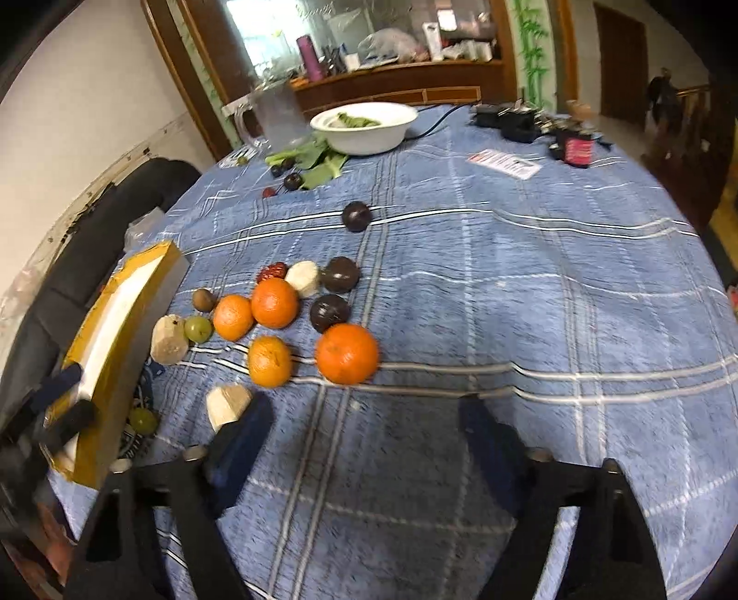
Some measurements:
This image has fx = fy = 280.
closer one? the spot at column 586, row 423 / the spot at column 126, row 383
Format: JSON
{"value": "spot at column 586, row 423"}
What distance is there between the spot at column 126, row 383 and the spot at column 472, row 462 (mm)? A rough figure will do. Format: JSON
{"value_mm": 295}
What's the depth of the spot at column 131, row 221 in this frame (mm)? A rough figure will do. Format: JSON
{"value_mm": 862}
